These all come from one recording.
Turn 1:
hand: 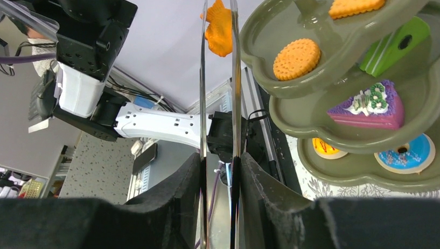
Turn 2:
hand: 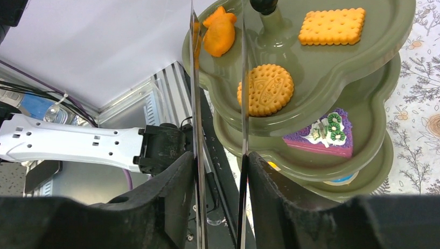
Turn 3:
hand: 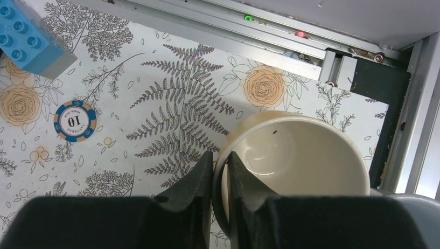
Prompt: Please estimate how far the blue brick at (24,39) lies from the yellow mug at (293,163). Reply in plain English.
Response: Around 23.7 centimetres, point to point.

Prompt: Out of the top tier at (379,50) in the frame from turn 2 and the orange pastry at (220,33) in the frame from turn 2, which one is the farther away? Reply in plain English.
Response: The orange pastry is deeper.

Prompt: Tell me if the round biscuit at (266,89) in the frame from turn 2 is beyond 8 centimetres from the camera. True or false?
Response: true

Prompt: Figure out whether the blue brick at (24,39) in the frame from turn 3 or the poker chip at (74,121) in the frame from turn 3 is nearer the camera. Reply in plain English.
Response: It's the blue brick.

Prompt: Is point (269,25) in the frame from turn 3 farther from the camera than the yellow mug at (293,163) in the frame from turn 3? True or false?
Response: true

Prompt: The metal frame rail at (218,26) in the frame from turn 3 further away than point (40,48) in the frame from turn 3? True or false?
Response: true

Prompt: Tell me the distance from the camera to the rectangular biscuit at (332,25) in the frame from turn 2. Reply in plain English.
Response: The depth is 19.1 centimetres.

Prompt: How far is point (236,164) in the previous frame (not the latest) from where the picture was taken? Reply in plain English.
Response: Estimated at 45.1 centimetres.

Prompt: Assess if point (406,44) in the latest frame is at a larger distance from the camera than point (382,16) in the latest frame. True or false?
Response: true

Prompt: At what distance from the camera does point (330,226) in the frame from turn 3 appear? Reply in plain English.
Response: I'd estimate 3.1 centimetres.

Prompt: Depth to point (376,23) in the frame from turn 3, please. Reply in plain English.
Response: It's about 23.3 centimetres away.

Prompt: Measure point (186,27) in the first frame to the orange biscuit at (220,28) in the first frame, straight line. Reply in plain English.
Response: Just about 48.3 centimetres.

